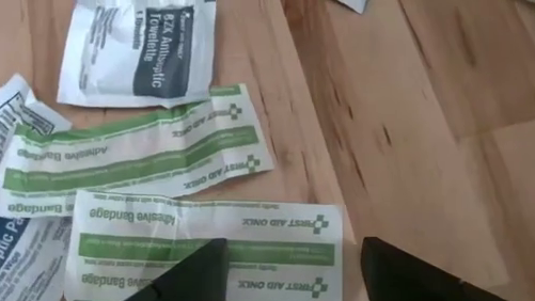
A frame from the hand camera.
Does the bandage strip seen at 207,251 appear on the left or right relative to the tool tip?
left

